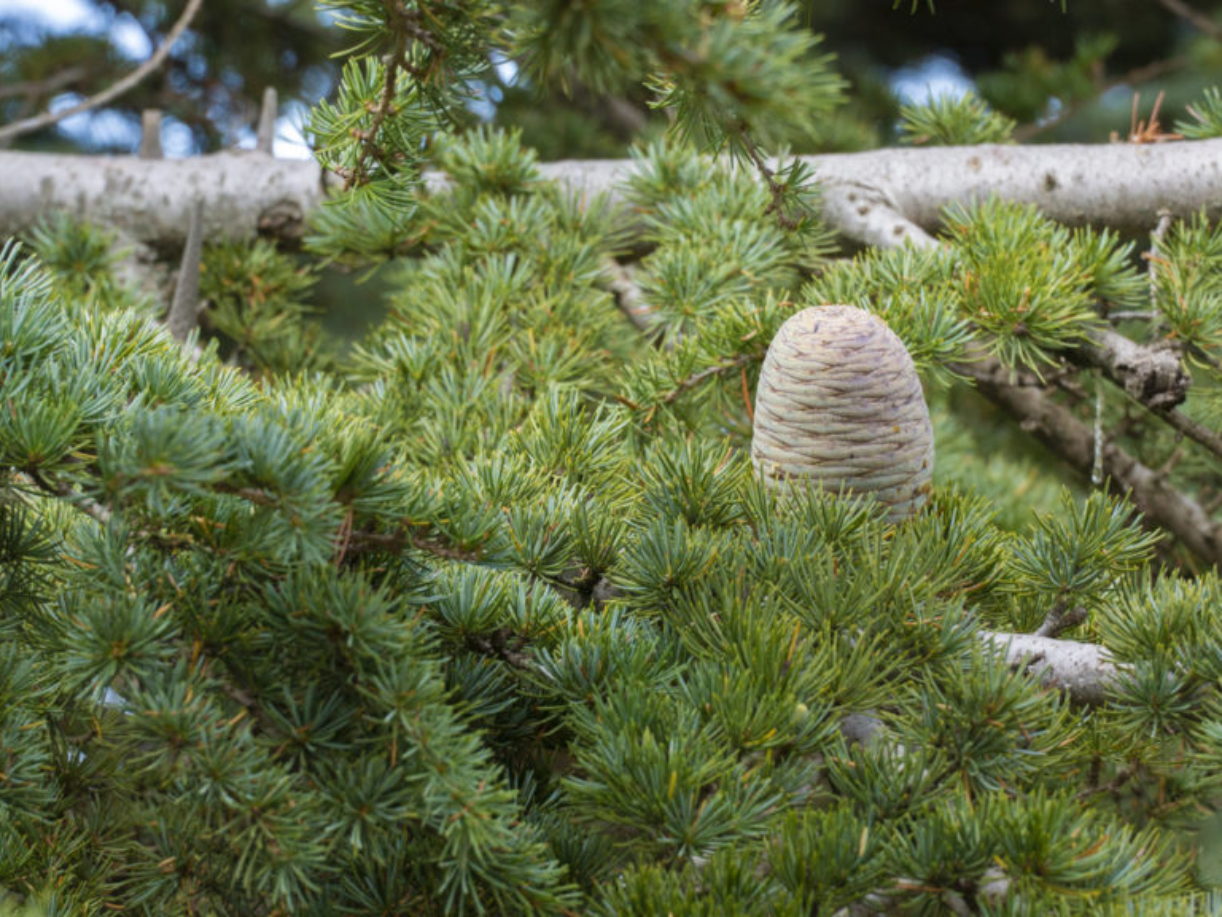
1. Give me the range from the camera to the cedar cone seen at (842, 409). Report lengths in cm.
54.1
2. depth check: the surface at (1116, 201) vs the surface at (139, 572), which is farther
surface at (1116, 201)
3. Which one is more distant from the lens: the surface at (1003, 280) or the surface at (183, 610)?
surface at (1003, 280)
